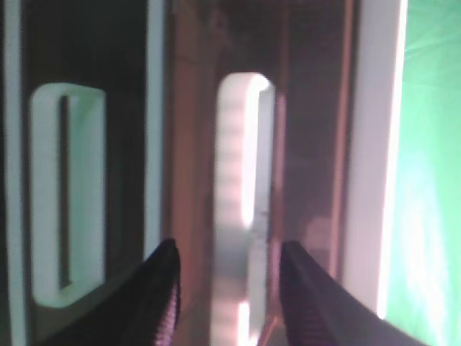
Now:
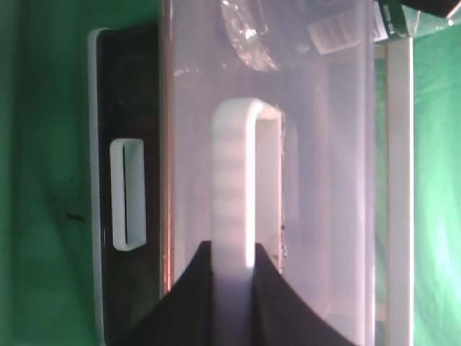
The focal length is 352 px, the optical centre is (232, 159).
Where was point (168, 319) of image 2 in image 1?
on the gripper
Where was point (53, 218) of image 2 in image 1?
out of view
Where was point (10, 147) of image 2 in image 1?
out of view
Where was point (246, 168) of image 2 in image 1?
moved
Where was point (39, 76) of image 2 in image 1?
out of view
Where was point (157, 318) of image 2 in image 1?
on the gripper
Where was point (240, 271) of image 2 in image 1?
moved
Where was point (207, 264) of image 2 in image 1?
on the gripper
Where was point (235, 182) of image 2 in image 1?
moved
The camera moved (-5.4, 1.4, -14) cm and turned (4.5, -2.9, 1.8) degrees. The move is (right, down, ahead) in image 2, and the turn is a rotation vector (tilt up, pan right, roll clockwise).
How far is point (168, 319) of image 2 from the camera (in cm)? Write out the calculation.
Same point in image 1: it moves with the camera, so can't triangulate
Depth by eye ~ 7.2 cm
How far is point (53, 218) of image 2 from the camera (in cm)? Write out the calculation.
Same point in image 1: out of view, so can't triangulate
Depth by eye ~ 35.5 cm
